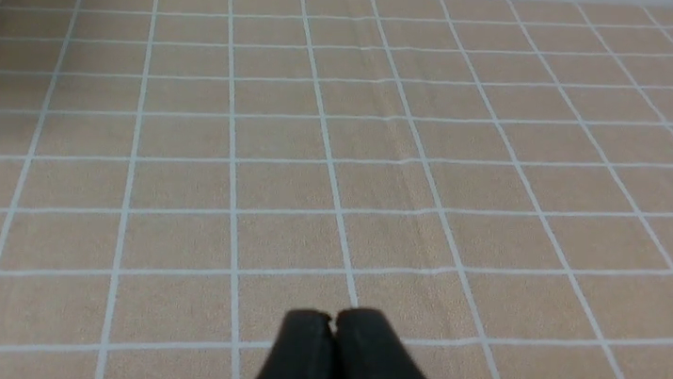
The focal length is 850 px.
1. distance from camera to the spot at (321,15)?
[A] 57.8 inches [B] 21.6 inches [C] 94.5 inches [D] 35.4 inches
[B] 21.6 inches
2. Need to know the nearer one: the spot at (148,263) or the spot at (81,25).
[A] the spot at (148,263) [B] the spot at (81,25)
[A] the spot at (148,263)
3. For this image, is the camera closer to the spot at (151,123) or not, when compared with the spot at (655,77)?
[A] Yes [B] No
[A] Yes
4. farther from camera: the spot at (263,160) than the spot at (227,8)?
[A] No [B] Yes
[A] No
